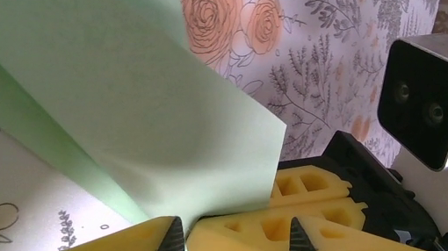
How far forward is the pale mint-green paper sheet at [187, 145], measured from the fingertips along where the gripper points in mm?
16 mm.
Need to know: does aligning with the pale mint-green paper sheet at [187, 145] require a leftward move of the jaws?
Yes.
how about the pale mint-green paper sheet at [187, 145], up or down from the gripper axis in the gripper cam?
Up.
